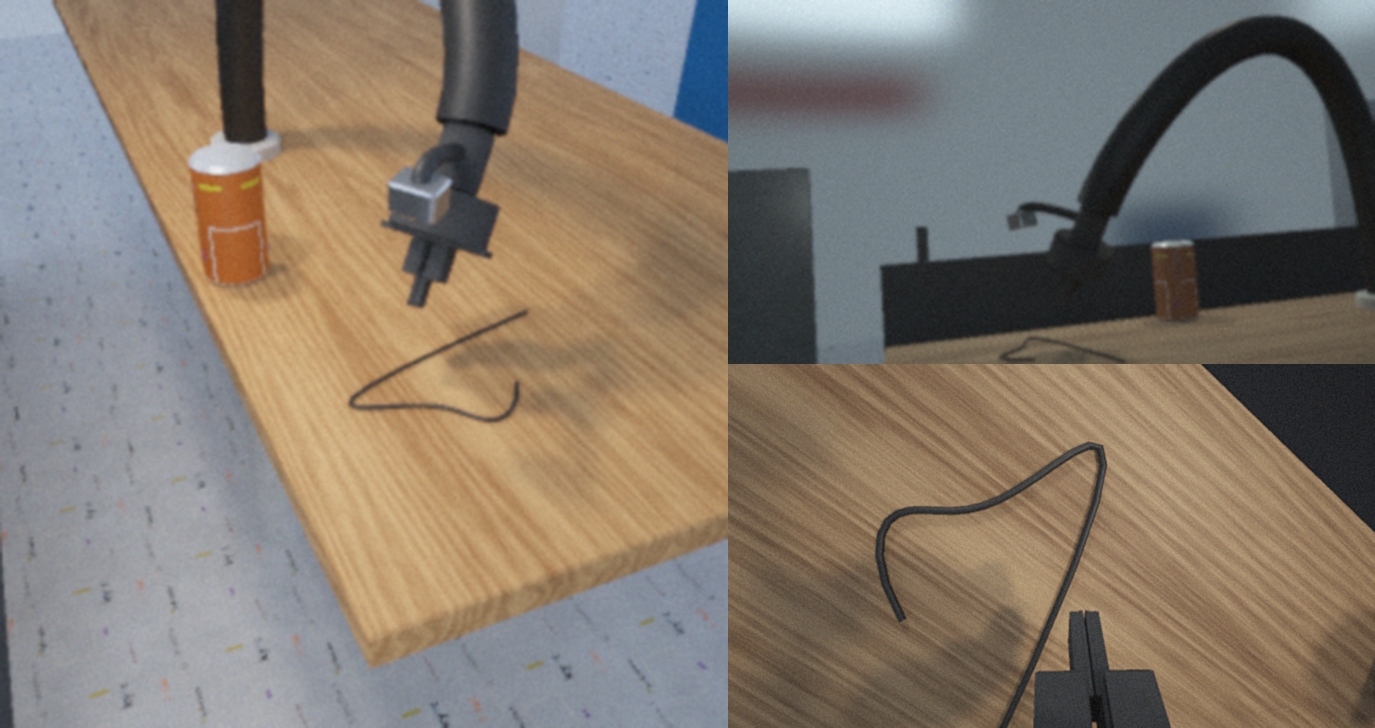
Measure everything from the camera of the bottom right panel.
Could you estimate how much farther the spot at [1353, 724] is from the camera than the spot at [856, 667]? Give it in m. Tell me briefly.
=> 0.031 m behind.
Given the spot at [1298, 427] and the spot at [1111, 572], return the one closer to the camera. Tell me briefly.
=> The spot at [1111, 572], I think.
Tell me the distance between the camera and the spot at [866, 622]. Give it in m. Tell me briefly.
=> 0.158 m from the camera.
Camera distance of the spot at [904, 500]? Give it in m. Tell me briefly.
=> The depth is 0.152 m.
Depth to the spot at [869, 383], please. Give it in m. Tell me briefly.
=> Looks like 0.145 m.
